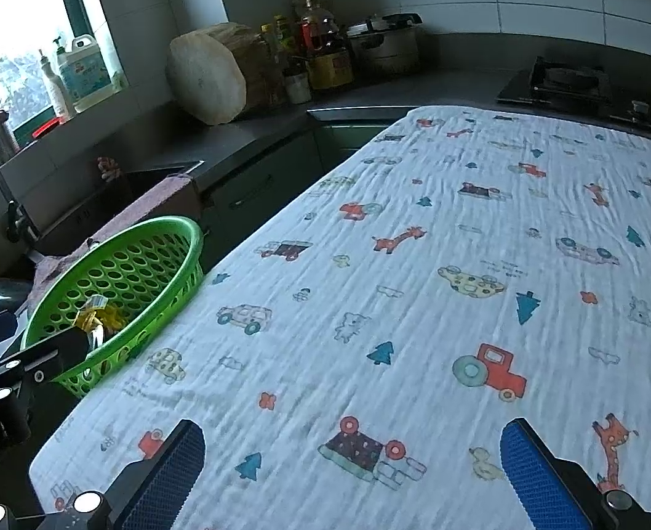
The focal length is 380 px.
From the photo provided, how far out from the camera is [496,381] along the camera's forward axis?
0.643ft

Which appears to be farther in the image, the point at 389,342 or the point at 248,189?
the point at 248,189

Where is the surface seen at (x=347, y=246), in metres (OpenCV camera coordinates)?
(0.019, -0.017, 0.339)

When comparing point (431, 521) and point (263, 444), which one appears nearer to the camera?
point (431, 521)

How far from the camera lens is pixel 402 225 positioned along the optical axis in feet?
1.13

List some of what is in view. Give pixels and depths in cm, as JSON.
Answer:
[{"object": "white cloth", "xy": [474, 330], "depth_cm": 23.0}]

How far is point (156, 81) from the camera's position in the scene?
3.423ft

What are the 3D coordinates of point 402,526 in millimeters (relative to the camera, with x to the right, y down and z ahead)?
(36, 123, 145)

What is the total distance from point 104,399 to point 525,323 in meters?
0.33

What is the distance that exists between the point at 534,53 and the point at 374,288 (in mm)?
1087

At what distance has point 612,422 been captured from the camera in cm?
15.0

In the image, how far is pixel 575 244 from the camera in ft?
0.88

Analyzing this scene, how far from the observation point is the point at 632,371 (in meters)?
0.17

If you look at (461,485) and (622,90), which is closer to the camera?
(461,485)

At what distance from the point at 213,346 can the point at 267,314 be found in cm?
4.9

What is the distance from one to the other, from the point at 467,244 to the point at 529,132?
32.1 cm

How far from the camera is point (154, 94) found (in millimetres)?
1048

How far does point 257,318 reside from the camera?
292mm
